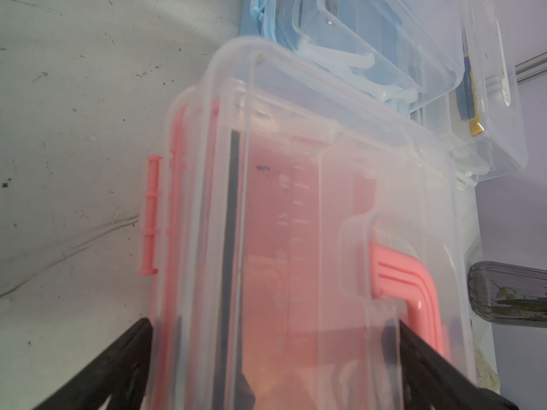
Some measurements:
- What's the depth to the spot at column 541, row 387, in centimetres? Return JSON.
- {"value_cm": 44.9}
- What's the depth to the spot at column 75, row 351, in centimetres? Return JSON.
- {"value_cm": 13.0}
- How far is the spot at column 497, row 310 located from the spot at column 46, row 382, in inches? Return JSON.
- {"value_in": 24.0}
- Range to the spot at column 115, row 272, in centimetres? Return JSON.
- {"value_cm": 14.4}
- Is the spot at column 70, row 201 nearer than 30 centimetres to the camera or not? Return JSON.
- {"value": true}
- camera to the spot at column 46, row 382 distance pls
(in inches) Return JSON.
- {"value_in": 4.8}
